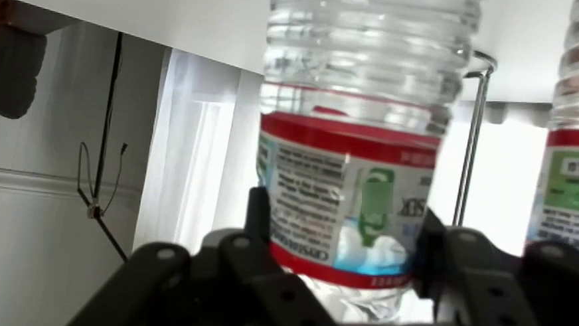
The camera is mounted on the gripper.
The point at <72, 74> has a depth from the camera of 1.9 metres.
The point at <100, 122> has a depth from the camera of 2.0 metres.
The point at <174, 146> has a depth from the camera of 1.5 metres.
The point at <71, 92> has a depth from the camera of 1.9 metres.
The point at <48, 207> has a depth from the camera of 2.0 metres.
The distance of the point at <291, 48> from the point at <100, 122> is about 2.0 metres.
